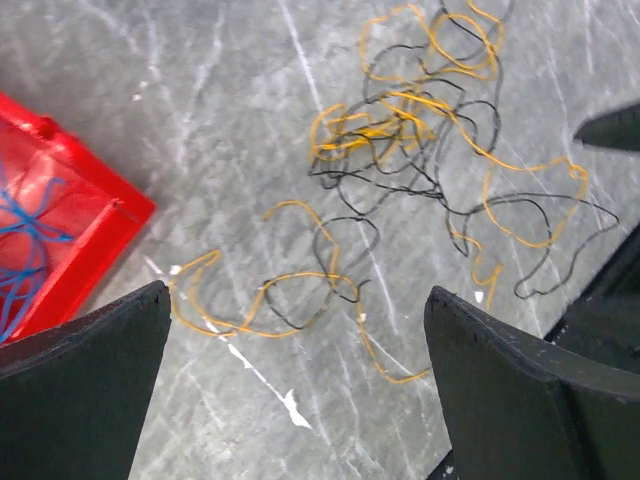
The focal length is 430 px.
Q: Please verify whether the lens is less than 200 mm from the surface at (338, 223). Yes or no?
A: no
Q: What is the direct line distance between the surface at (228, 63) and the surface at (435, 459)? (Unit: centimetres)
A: I'd say 34.7 cm.
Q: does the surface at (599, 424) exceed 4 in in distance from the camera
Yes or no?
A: no
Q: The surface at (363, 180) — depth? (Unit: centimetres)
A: The camera is 33.9 cm from the surface at (363, 180).
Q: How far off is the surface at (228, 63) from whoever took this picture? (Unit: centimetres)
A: Approximately 31.4 cm.
